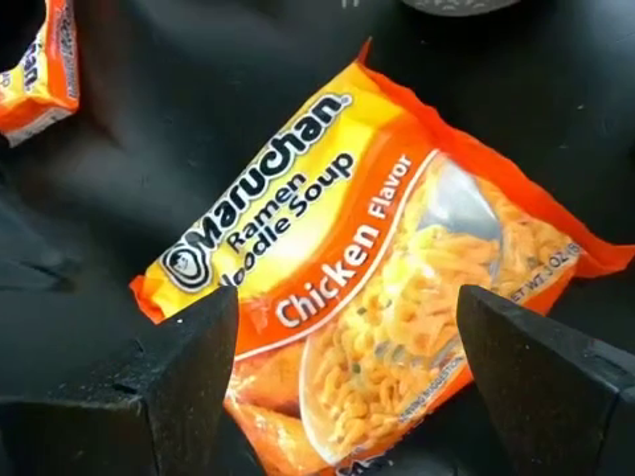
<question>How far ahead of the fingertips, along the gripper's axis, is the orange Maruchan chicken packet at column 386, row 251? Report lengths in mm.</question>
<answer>34</answer>
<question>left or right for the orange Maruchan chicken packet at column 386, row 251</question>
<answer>right</answer>
